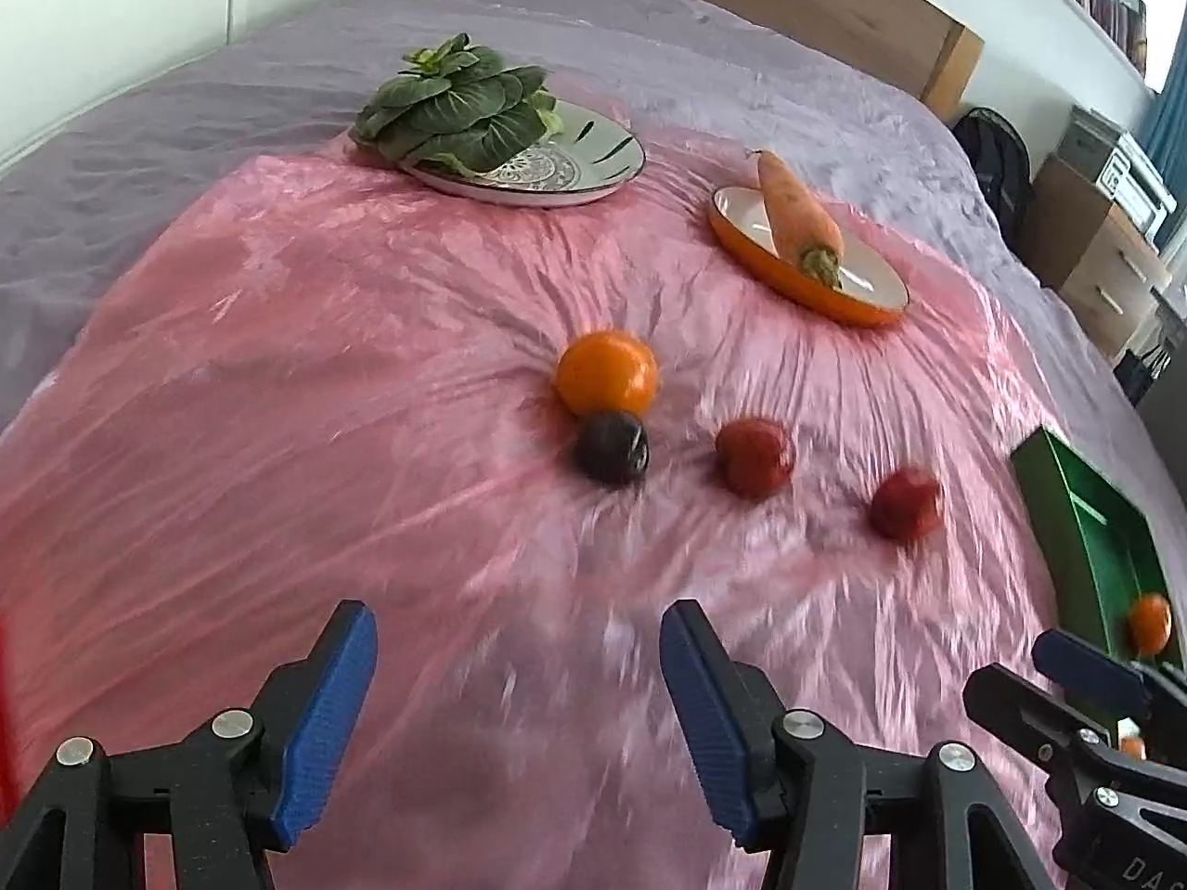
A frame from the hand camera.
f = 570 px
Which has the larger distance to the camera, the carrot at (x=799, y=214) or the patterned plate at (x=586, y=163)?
The patterned plate
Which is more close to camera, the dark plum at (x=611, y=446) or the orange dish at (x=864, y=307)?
The dark plum
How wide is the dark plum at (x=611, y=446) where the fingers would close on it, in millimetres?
Around 28 millimetres
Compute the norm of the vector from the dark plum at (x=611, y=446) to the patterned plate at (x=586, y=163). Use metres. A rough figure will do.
Around 0.29 metres
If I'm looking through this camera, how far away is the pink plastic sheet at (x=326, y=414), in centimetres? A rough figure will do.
Around 18 centimetres
